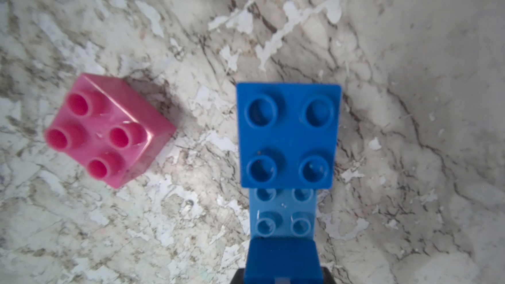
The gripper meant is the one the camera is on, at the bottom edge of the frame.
<question>Is the pink brick at x=110, y=131 positioned to the left or right of the gripper in this frame?</question>
<answer>left</answer>
<question>Along the approach direction, how far is the pink brick at x=110, y=131 past the fingertips?</question>
<answer>0.008 m</answer>
